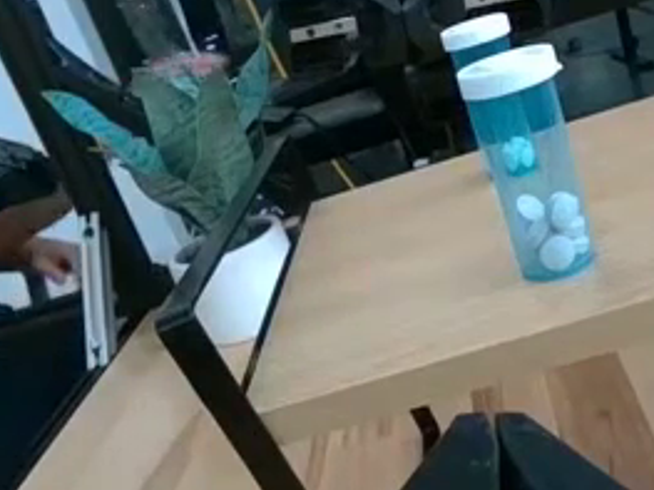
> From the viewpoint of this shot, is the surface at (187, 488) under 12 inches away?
no
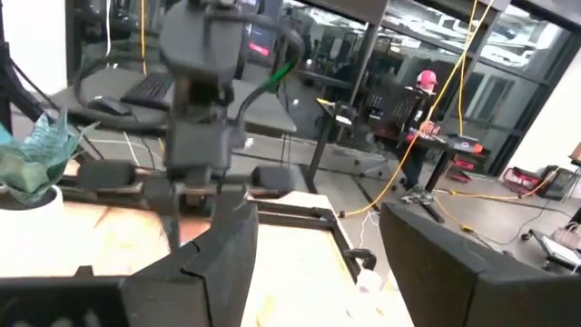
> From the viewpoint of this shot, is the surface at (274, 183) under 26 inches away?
yes
